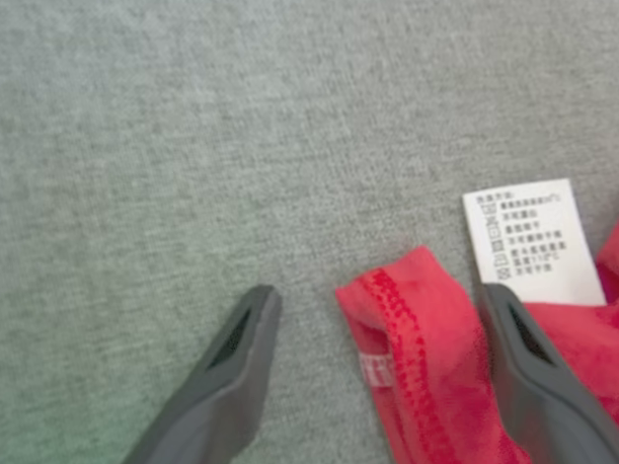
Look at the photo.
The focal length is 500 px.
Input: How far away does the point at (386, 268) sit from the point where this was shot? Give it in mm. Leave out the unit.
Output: 99
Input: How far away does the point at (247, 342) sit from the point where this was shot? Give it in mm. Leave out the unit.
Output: 86
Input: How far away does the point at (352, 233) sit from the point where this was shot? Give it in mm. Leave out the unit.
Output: 104
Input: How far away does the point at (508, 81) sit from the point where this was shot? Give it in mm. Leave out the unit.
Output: 122
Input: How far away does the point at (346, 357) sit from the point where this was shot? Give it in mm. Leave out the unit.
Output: 98
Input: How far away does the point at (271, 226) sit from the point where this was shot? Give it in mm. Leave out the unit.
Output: 101
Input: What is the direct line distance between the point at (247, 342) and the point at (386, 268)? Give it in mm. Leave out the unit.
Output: 31
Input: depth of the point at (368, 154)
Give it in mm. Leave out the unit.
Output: 109
